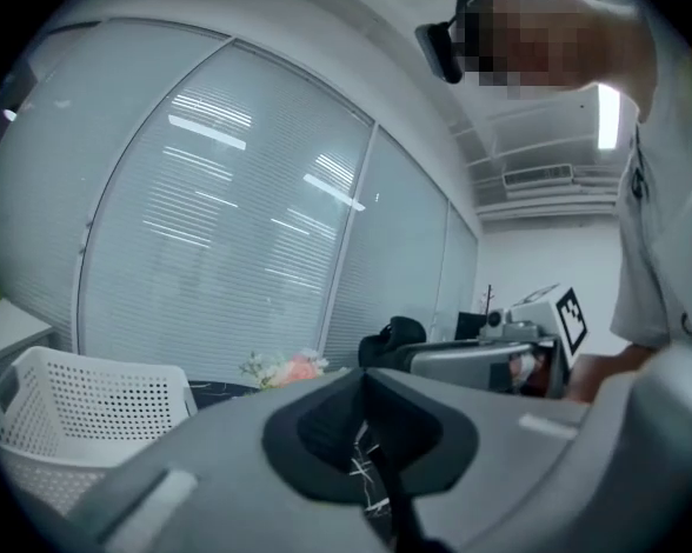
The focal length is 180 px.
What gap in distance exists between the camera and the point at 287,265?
0.78 meters

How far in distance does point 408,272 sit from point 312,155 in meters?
0.97

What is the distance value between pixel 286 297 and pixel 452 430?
79.2 centimetres

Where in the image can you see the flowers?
(283, 366)

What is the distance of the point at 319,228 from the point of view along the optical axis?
2.814ft

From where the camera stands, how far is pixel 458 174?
1.76 m

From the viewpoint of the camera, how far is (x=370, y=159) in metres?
1.02

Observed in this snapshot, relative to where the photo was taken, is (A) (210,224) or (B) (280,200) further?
(B) (280,200)

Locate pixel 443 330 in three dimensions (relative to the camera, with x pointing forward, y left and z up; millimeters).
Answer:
(1590, -974, -538)

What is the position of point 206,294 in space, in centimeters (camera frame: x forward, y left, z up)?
(59.2, 54.3, -6.7)

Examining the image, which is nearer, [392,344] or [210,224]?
[210,224]

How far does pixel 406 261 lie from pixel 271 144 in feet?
3.55

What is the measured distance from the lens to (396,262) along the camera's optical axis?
3.831 ft

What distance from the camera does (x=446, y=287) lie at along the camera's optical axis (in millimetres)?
1585

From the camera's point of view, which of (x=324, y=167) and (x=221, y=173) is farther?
(x=324, y=167)

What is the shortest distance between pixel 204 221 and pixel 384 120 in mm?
1378

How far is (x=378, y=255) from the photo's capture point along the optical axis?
3.536 feet

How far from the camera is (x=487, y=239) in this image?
83.39 inches
